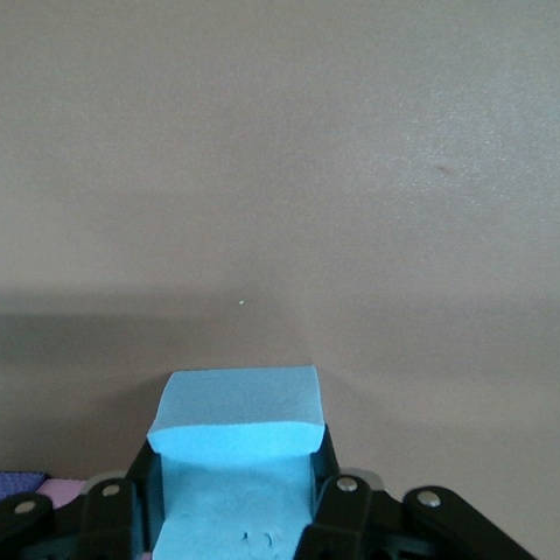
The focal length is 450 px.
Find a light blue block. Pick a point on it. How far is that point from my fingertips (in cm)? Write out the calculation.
Where the fingertips would meet: at (240, 446), depth ≈ 16.4 cm
Light blue block: at (237, 434), depth ≈ 12.7 cm
Forward = object depth - fingertip depth = 12.7 - 16.4 = -3.7 cm
Right of the fingertips ≈ 0.2 cm
Down from the fingertips ≈ -1.7 cm
Distance = √(forward² + right² + down²) = √((-3.7)² + 0.2² + (-1.7)²) = 4.1 cm
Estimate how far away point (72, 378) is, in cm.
19.3
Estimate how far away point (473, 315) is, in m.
0.19
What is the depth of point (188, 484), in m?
0.13
